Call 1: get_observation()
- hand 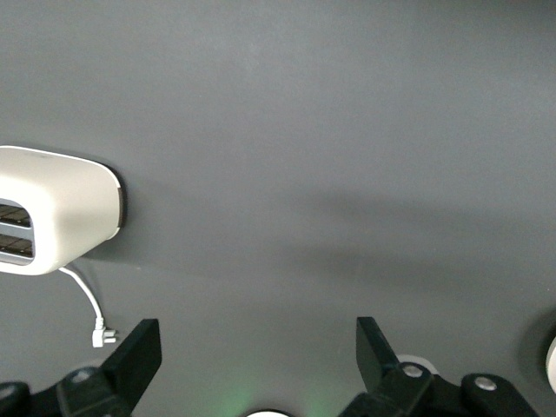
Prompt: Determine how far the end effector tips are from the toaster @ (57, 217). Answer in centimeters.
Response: 36.7

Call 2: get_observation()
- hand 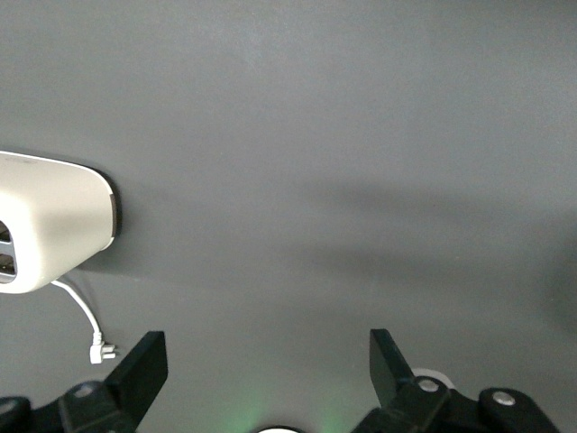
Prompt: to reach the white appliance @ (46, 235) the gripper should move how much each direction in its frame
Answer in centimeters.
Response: left by 27.0, up by 2.5 and forward by 23.4

